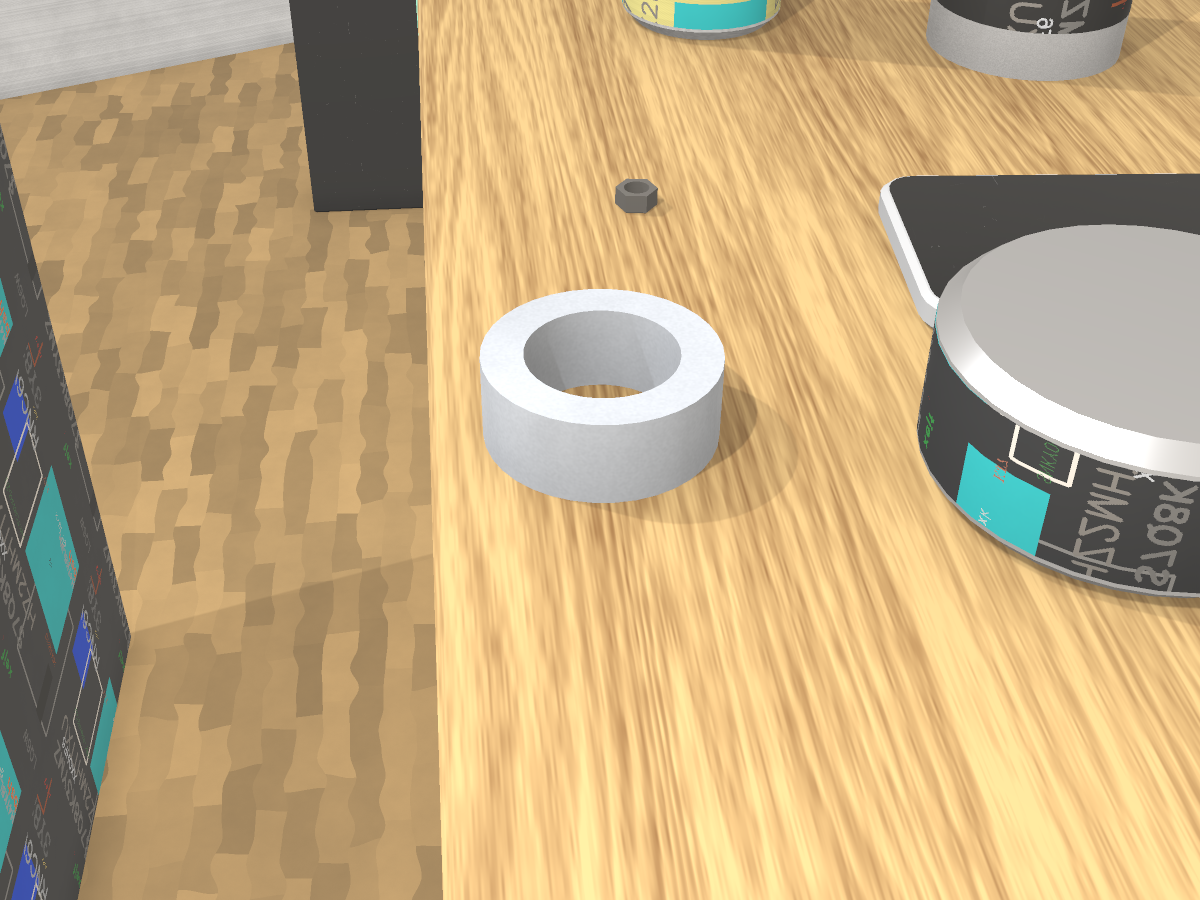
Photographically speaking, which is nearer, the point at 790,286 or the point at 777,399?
the point at 777,399

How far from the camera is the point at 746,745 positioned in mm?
240

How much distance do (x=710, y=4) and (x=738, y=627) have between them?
268 mm

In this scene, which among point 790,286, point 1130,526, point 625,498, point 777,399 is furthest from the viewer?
point 790,286

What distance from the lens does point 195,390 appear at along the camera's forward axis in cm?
194.3

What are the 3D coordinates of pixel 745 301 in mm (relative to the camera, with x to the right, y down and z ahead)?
(35, -35, 350)

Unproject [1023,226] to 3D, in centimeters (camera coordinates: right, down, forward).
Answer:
(10.5, -5.5, 36.3)

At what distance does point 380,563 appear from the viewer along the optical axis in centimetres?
167.6

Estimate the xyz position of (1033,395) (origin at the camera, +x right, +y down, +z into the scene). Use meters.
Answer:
(0.077, -0.010, 0.260)

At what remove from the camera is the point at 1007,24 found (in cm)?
44.7

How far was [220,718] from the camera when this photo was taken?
148.7cm

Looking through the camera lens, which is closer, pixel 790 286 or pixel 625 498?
pixel 625 498

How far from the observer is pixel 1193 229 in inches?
14.29

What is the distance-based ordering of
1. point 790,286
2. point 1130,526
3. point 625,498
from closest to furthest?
point 1130,526
point 625,498
point 790,286

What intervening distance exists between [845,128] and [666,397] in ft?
0.570

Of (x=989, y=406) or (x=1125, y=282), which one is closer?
(x=989, y=406)

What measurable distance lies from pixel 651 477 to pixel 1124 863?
11.1cm

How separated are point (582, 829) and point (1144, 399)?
12.3cm

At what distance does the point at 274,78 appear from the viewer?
9.019 feet

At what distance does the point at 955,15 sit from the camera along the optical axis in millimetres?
458

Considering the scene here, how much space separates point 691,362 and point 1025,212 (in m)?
0.123

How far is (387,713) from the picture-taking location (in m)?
1.495

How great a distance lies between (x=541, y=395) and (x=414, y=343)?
1.776 meters
